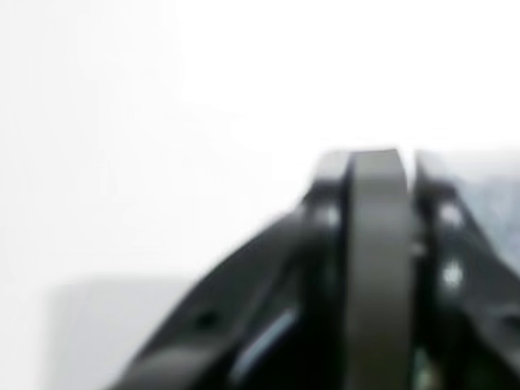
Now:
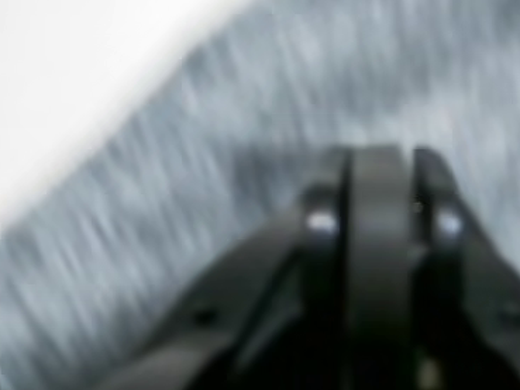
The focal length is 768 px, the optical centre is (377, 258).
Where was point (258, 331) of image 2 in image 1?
on the gripper
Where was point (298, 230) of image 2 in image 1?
on the gripper
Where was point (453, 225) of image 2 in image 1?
on the gripper
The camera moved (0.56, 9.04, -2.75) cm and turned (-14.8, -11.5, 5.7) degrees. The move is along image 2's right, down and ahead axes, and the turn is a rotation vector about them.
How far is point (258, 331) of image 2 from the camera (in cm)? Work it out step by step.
In image 1: it moves with the camera, so can't triangulate
Estimated depth: about 8.8 cm
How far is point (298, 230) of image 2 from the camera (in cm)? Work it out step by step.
In image 1: it moves with the camera, so can't triangulate
Estimated depth: about 10.3 cm
